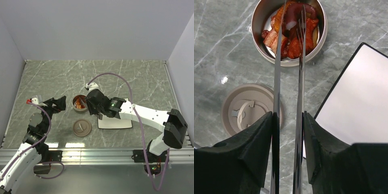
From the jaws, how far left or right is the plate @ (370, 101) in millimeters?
Right: 133 millimetres.
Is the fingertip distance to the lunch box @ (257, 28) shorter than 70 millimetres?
Nope.
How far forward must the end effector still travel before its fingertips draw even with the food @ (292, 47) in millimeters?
Roughly 122 millimetres.
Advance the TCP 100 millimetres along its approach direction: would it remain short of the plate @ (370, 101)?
Nope.
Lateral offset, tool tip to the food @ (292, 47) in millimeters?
Right: 3 millimetres.
